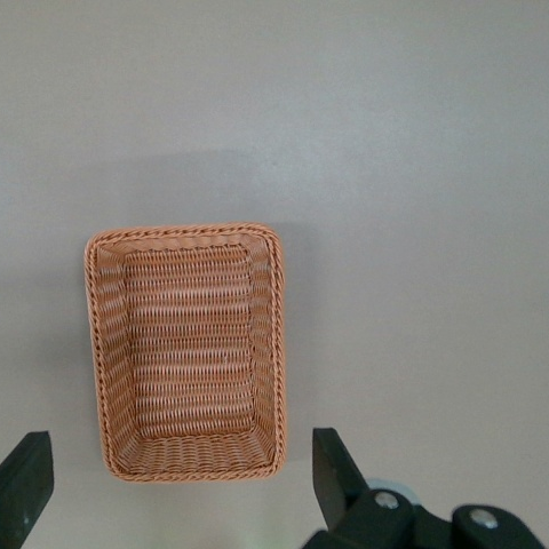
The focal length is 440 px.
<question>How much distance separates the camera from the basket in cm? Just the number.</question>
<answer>62.4</answer>
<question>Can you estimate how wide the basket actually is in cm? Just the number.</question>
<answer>24.6</answer>
